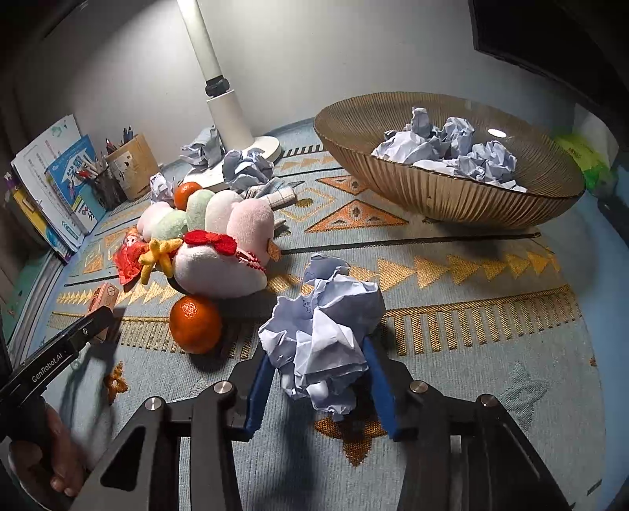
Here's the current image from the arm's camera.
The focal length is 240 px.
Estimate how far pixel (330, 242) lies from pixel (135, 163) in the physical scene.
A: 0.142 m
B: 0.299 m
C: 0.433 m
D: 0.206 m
C
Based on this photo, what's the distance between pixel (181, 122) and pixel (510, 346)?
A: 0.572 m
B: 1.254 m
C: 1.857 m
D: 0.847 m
A
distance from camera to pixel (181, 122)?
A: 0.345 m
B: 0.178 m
A
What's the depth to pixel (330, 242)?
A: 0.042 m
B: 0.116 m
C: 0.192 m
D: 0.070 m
C
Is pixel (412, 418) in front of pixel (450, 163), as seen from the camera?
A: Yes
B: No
A
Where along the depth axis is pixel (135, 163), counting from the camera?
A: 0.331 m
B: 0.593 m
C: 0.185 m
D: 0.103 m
A
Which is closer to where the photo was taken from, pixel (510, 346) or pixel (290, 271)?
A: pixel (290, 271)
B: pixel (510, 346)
B
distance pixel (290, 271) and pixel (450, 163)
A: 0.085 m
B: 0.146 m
B
